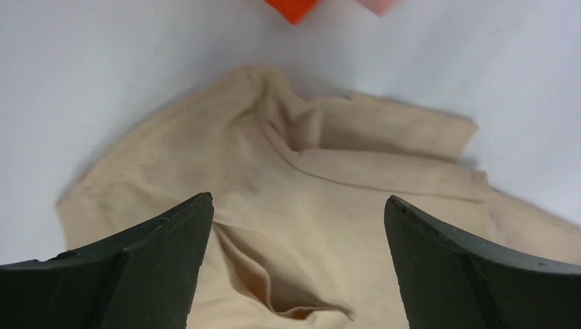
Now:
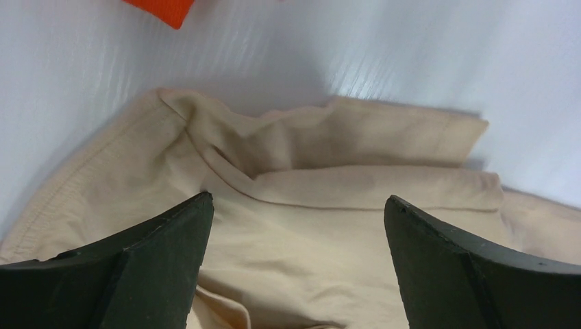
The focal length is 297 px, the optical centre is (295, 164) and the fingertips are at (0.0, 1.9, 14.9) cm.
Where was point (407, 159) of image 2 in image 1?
[410, 149]
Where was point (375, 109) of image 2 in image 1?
[389, 106]
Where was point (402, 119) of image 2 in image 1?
[408, 116]
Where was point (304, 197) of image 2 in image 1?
[330, 174]
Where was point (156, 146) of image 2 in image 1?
[233, 112]
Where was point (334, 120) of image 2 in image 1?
[359, 111]
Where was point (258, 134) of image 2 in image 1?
[304, 115]
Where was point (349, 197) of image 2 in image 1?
[365, 177]
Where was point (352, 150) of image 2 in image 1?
[367, 137]
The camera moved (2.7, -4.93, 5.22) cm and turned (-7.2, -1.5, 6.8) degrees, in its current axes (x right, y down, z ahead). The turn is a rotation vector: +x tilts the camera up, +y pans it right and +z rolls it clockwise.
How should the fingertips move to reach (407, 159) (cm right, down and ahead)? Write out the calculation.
Match in image 1: (410, 149)
Lens distortion: small
Corrected for the turn = (410, 149) rotated by (7.2, 1.5, -6.8) degrees = (416, 96)
Shift in y = 96 - 159 = -63 px
Pixels from centre = 96 - 164 = -68 px
Depth = (focal length * move down - pixels from centre * move ahead) / shift = (297 * (-4.93) - (-68) * 5.22) / (-63) = (-1464.21 - (-354.96)) / (-63) = -1109.25 / (-63) = 17.6 cm
Right of the camera = (x - centre x) * depth / focal length = (407 - 295) * 17.6 / 297 = 6.6 cm
Down from the camera = (y - centre y) * depth / focal length = (159 - 164) * 17.6 / 297 = -0.3 cm
From the fingertips = (right, down, depth) - fingertips = (6.6, -0.3, 17.6) - (0.0, 1.9, 14.9) = (6.6, -2.2, 2.7) cm
If I closed now, would that point be between the fingertips? no
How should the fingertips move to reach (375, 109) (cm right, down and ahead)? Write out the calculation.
Match in image 1: (389, 106)
Lens distortion: small
Corrected for the turn = (389, 106) rotated by (7.2, 1.5, -6.8) degrees = (391, 54)
Shift in y = 54 - 109 = -55 px
Pixels from centre = 54 - 164 = -110 px
Depth = (focal length * move down - pixels from centre * move ahead) / shift = (297 * (-4.93) - (-110) * 5.22) / (-55) = (-1464.21 - (-574.2)) / (-55) = -890.01 / (-55) = 16.2 cm
Right of the camera = (x - centre x) * depth / focal length = (375 - 295) * 16.2 / 297 = 4.4 cm
Down from the camera = (y - centre y) * depth / focal length = (109 - 164) * 16.2 / 297 = -3.0 cm
From the fingertips = (right, down, depth) - fingertips = (4.4, -3.0, 16.2) - (0.0, 1.9, 14.9) = (4.4, -4.9, 1.3) cm
If I closed now, would that point be between the fingertips? no
